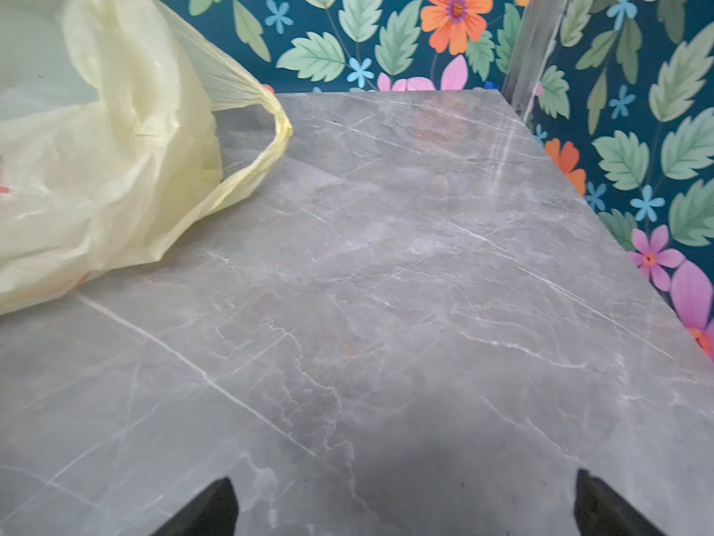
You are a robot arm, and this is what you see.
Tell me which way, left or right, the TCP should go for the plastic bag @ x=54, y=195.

left

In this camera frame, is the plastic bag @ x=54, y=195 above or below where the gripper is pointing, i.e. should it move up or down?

up

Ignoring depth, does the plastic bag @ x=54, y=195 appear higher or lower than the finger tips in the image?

higher

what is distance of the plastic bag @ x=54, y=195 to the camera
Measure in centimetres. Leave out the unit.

15.2

